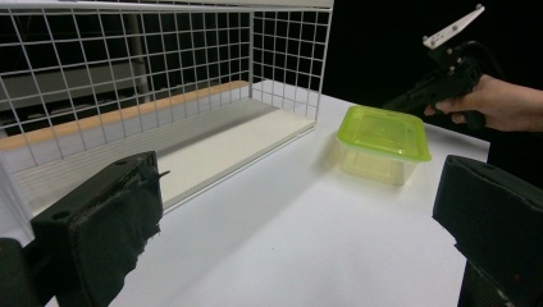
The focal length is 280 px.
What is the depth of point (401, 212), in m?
0.306
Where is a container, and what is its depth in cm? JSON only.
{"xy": [383, 131], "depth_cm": 37.3}
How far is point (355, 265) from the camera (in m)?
0.242
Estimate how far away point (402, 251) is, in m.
0.259
